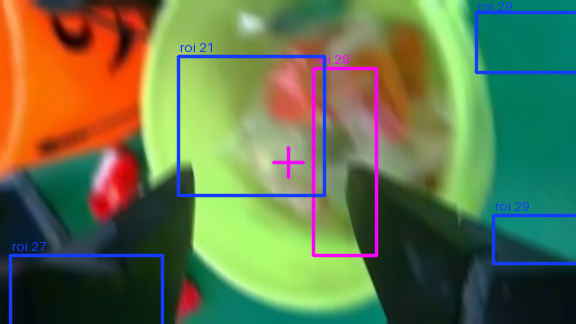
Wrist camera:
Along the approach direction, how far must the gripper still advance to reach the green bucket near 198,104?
Depth-wise, along the approach, the green bucket near 198,104 lies in front of the fingers by 10.8 centimetres.
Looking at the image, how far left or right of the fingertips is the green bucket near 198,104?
The left-right offset of the green bucket near 198,104 with respect to the end effector is 3.3 centimetres to the left.
